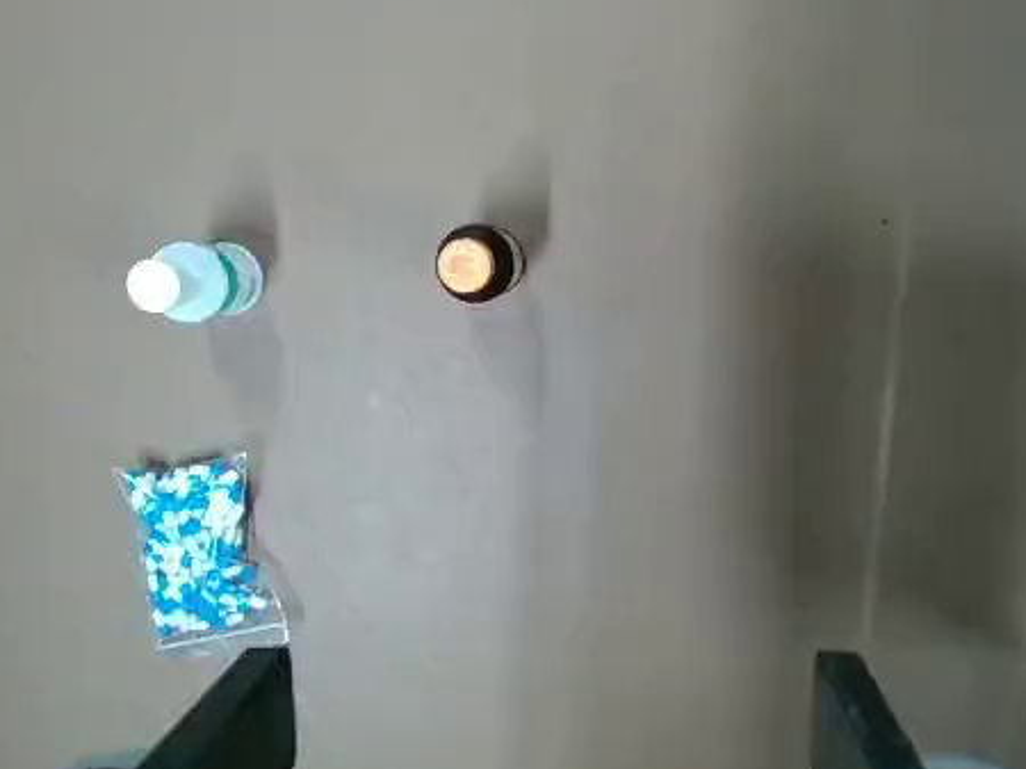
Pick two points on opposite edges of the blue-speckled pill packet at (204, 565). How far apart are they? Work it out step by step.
Actual span ≈ 13.1 cm
Opposite edges: (181, 467), (225, 649)
Span in pixels = √((225 - 181)² + (649 - 467)²) = 187 px
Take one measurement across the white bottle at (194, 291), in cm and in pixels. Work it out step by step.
Actual span ≈ 4.6 cm
Opposite edges: (194, 243), (194, 322)
Span in pixels = 322 - 243 = 79 px
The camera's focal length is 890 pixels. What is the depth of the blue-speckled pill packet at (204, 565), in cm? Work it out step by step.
Depth = focal length · actual span / span in pixels = 890 · 13.1 / 187 = 62.3 cm
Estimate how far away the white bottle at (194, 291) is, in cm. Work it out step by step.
Depth = focal length · actual span / span in pixels = 890 · 4.6 / 79 = 51.8 cm
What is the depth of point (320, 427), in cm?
58.6
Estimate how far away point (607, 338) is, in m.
0.575
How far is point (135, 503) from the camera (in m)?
0.584
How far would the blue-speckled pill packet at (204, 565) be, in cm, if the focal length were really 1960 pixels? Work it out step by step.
Depth = focal length · actual span / span in pixels = 1960 · 13.1 / 187 = 137.3 cm
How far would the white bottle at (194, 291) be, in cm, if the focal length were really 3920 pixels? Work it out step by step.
Depth = focal length · actual span / span in pixels = 3920 · 4.6 / 79 = 228.3 cm
